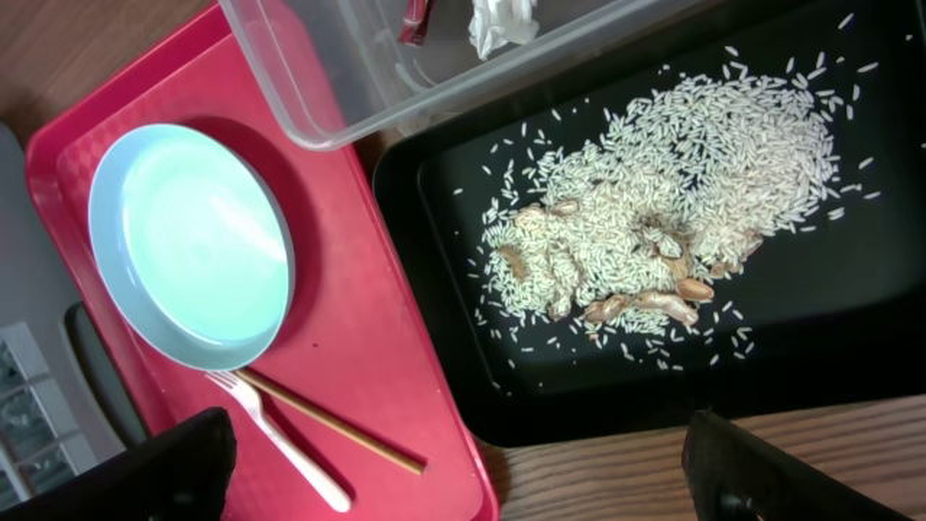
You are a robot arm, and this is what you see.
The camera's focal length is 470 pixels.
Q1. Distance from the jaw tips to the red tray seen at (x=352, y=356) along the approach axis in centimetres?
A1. 20.8 cm.

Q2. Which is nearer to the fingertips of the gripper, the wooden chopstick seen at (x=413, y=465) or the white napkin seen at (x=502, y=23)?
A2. The white napkin.

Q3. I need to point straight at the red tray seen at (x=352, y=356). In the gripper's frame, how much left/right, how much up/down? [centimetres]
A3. 7.9 cm to the left, 13.4 cm down.

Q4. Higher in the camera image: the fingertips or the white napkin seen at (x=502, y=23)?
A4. The white napkin seen at (x=502, y=23).

